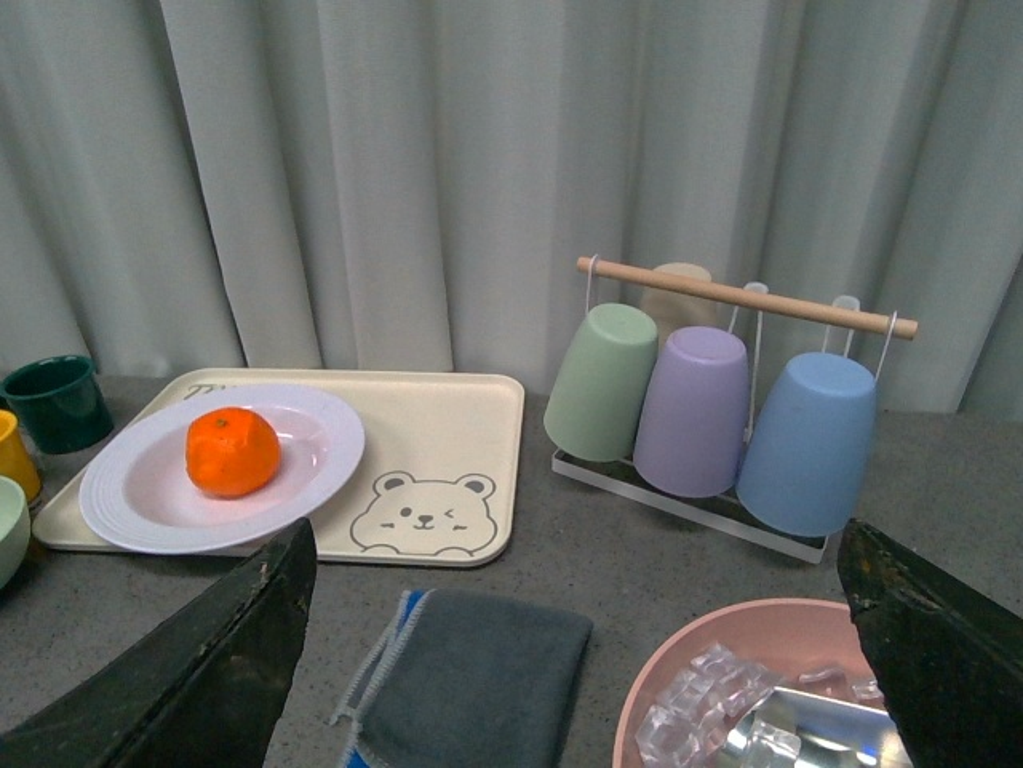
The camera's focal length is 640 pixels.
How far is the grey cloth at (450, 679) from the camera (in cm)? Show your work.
Real size ≈ 13.3 cm
Opposite edges: (355, 679), (574, 679)
Size in pixels = 574 - 355 = 219 px
Distance = focal length × real size / size in pixels = 640 × 13.3 / 219 = 38.9 cm
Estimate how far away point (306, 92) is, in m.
0.568
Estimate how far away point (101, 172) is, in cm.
59.1
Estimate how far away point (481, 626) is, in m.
0.411
